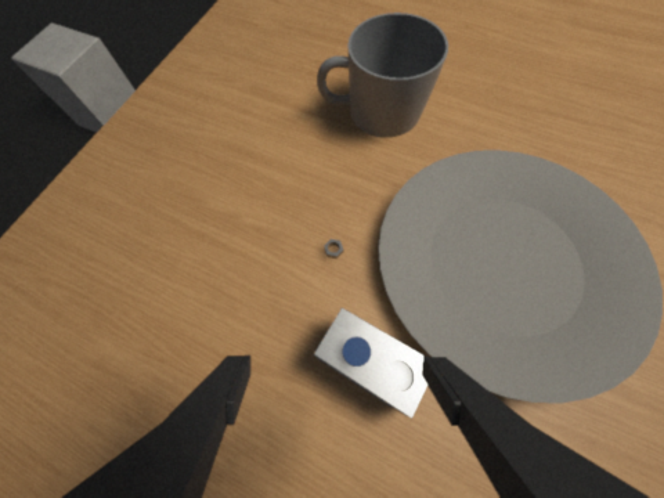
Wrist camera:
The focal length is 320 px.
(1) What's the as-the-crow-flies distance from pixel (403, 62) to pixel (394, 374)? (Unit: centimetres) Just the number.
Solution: 32.3
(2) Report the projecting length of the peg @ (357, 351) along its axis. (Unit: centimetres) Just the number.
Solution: 0.6
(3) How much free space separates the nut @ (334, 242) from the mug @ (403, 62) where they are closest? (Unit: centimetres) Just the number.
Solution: 13.5
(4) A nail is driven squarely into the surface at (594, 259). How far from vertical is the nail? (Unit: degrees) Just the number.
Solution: 19
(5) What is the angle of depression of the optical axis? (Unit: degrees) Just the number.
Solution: 67
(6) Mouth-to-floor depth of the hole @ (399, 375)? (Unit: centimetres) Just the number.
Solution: 0.6
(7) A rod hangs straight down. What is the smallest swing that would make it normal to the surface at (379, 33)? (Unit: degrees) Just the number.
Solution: 87
